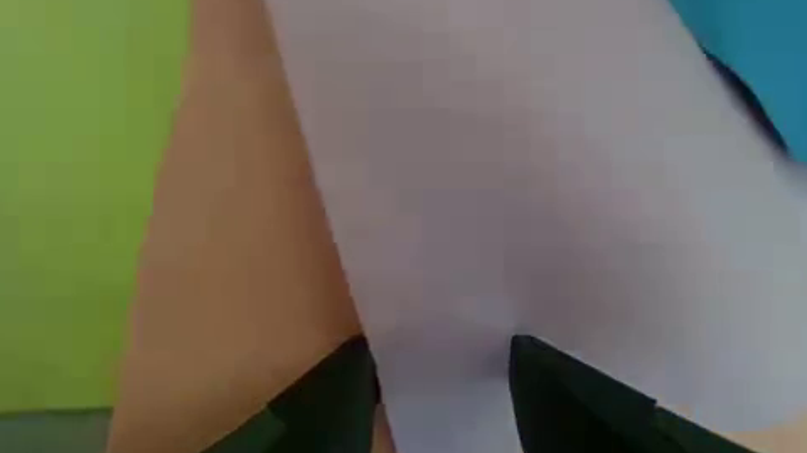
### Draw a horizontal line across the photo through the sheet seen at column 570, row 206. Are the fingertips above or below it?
In the photo, the fingertips are below the sheet seen at column 570, row 206.

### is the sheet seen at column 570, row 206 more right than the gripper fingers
yes

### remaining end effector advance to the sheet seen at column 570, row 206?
3.6 centimeters from the fingertips.

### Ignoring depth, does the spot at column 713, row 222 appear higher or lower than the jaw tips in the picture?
The spot at column 713, row 222 is higher in the picture.

